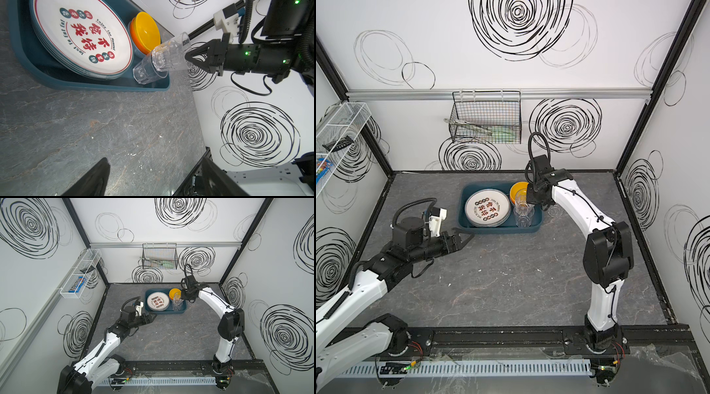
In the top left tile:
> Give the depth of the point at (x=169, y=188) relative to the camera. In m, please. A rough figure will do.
0.37 m
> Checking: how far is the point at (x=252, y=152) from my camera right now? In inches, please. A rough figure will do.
23 in
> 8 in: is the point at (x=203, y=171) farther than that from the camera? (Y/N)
N
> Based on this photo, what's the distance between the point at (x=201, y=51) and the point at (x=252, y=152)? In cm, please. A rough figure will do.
64 cm
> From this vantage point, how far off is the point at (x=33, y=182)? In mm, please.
164 mm
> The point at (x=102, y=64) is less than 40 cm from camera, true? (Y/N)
Y
